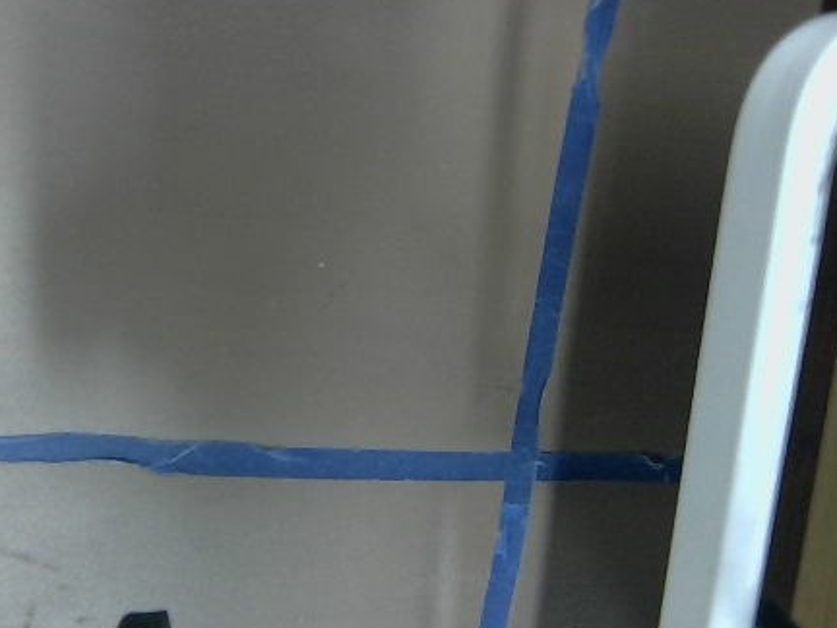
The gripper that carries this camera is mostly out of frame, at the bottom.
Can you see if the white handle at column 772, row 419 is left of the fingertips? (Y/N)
N
